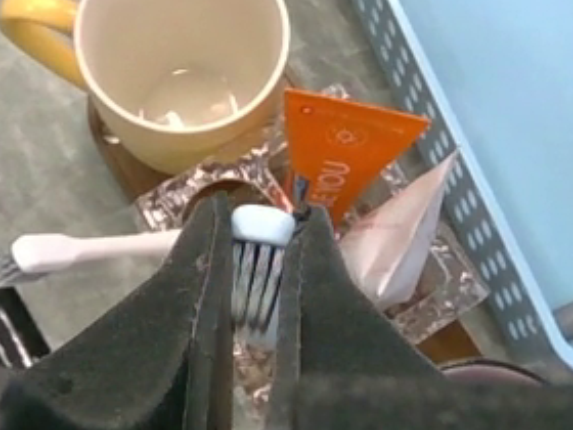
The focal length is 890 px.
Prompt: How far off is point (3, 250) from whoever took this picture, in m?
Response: About 0.436 m

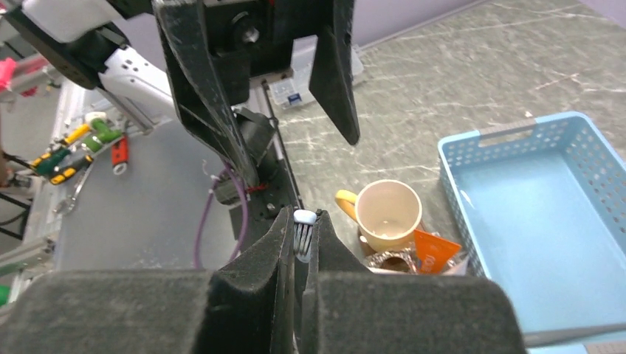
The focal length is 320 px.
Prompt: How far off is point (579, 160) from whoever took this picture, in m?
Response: About 0.471 m

